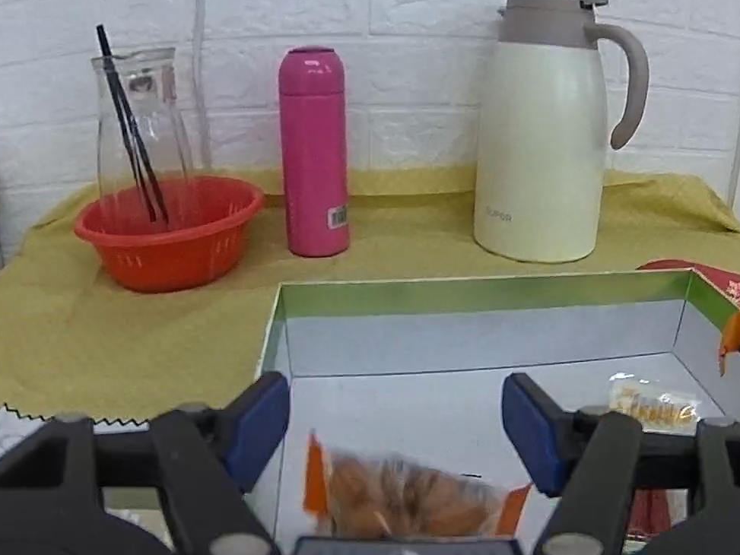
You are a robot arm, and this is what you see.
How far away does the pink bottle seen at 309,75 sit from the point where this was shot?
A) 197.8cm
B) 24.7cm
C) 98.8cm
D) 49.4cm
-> D)
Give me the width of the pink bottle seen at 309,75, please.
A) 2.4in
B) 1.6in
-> A)
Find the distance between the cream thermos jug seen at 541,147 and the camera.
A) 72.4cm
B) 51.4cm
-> B)
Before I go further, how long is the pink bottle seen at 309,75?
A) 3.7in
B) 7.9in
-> B)
